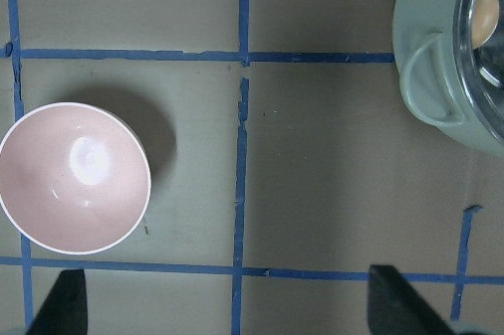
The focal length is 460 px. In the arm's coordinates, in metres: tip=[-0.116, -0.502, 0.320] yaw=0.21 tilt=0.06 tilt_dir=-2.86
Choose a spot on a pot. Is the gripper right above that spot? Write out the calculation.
Pot: pixel (451, 80)
Going straight down, the gripper lands at: (219, 131)
Error right in the image ≈ 0.172 m
Error up in the image ≈ 0.056 m
Image right, in the arm's axes = (cos(yaw), sin(yaw)) = (cos(0.21), sin(0.21)) = (0.978, 0.208)
Image up, in the arm's axes = (-sin(yaw), cos(yaw)) = (-0.208, 0.978)
Move = error right × image right + error up × image up = 0.172 × (0.978, 0.208) + 0.056 × (-0.208, 0.978) = (0.157, 0.091) m
Goal = tip + move = (-0.116, -0.502) + (0.157, 0.091) = (0.041, -0.411) m
Length of the move = √(0.157² + 0.091²) = 0.181 m
Lined up (within 0.02 m)? 0.181 ≥ 0.02, so no
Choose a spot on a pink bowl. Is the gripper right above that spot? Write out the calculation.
Pink bowl: pixel (73, 181)
Going straight down, the gripper lands at: (219, 131)
Error right in the image ≈ -0.158 m
Error up in the image ≈ -0.051 m
Image right, in the arm's axes = (cos(yaw), sin(yaw)) = (cos(0.21), sin(0.21)) = (0.978, 0.208)
Image up, in the arm's axes = (-sin(yaw), cos(yaw)) = (-0.208, 0.978)
Move = error right × image right + error up × image up = -0.158 × (0.978, 0.208) + (-0.051) × (-0.208, 0.978) = (-0.144, -0.083) m
Goal = tip + move = (-0.116, -0.502) + (-0.144, -0.083) = (-0.260, -0.585) m
Length of the move = √((-0.144)² + (-0.083)²) = 0.166 m
Lined up (within 0.02 m)? 0.166 ≥ 0.02, so no
